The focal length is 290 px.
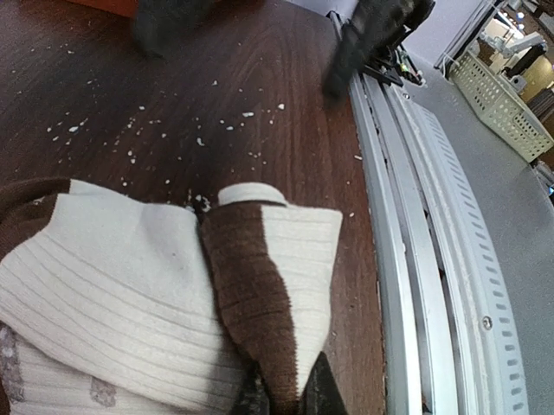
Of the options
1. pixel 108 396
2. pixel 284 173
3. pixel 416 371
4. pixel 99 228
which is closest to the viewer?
pixel 108 396

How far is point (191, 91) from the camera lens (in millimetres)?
181

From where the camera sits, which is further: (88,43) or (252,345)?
(88,43)

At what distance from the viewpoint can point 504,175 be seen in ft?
1.099

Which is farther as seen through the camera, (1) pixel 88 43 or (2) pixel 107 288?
(1) pixel 88 43

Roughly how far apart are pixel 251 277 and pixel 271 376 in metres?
0.030

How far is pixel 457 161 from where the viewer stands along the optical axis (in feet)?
0.915

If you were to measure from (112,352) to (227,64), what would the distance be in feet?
0.730

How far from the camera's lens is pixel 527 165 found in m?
0.459

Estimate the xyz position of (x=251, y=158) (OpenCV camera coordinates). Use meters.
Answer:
(-0.019, -0.033, 0.164)

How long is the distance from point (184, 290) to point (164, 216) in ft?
0.098

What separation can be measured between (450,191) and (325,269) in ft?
0.638

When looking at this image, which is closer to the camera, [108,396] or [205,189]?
[108,396]

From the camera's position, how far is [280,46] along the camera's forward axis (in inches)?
11.03

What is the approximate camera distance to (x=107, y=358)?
0.073 m

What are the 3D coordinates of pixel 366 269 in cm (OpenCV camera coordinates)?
(4.4, 2.9, 15.0)

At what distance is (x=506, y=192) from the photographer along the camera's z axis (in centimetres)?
30.2

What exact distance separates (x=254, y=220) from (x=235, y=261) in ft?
0.047

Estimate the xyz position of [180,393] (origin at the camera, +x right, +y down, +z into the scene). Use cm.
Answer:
(-3.3, 5.7, 7.7)

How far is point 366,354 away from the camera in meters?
0.122

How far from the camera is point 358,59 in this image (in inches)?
2.76

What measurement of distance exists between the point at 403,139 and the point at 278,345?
0.243 meters

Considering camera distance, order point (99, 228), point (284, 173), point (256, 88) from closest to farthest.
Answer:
point (99, 228), point (284, 173), point (256, 88)
